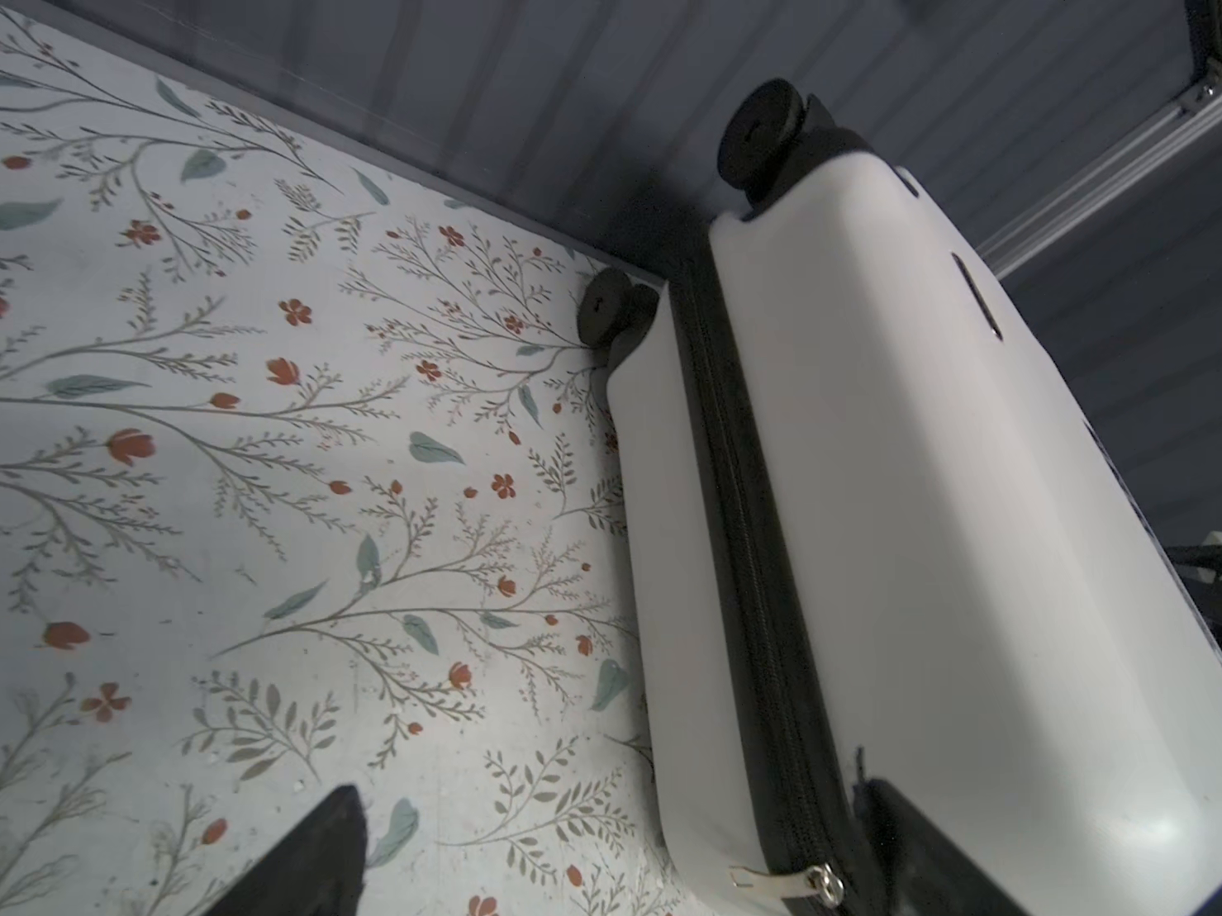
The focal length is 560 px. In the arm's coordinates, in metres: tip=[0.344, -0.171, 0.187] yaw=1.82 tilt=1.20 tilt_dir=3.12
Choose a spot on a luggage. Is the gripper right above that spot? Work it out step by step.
Luggage: at (914, 607)
Where the gripper would land: (340, 890)
Offset right in the image ≈ 0.140 m
Offset up in the image ≈ 0.075 m
Image right, in the arm's axes = (cos(yaw), sin(yaw)) = (cos(1.82), sin(1.82)) = (-0.247, 0.969)
Image up, in the arm's axes = (-sin(yaw), cos(yaw)) = (-0.969, -0.247)
Move = offset right × image right + offset up × image up = 0.140 × (-0.247, 0.969) + 0.075 × (-0.969, -0.247) = (-0.107, 0.117) m
Target = tip + move = (0.344, -0.171) + (-0.107, 0.117) = (0.237, -0.054) m
Length of the move = √((-0.107)² + 0.117²) = 0.159 m
Lined up (within 0.02 m)? 0.159 ≥ 0.02, so no
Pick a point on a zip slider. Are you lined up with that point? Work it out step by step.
Zip slider: at (815, 882)
Where the gripper would land: (340, 890)
Offset right in the image ≈ 0.140 m
Offset up in the image ≈ -0.001 m
Image right, in the arm's axes = (cos(yaw), sin(yaw)) = (cos(1.82), sin(1.82)) = (-0.247, 0.969)
Image up, in the arm's axes = (-sin(yaw), cos(yaw)) = (-0.969, -0.247)
Move = offset right × image right + offset up × image up = 0.140 × (-0.247, 0.969) + (-0.001) × (-0.969, -0.247) = (-0.034, 0.136) m
Target = tip + move = (0.344, -0.171) + (-0.034, 0.136) = (0.310, -0.035) m
Length of the move = √((-0.034)² + 0.136²) = 0.140 m
Lined up (within 0.02 m)? 0.140 ≥ 0.02, so no
